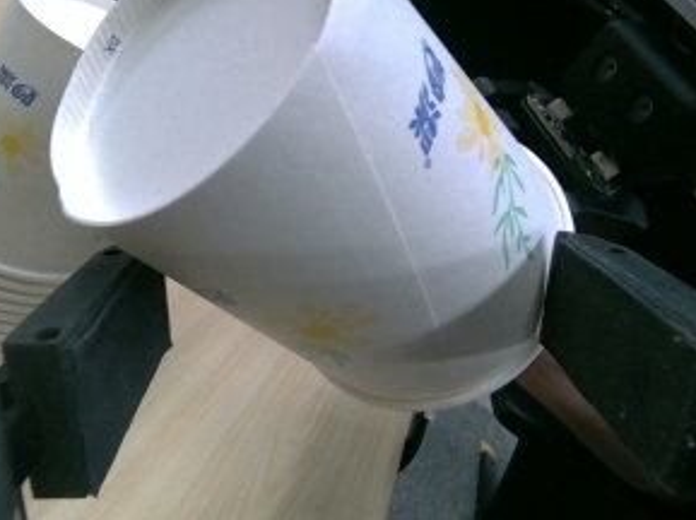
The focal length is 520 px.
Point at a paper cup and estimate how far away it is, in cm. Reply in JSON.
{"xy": [302, 160], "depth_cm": 6.7}
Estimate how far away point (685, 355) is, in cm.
6.0
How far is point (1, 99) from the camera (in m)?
0.15
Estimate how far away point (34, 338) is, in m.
0.07
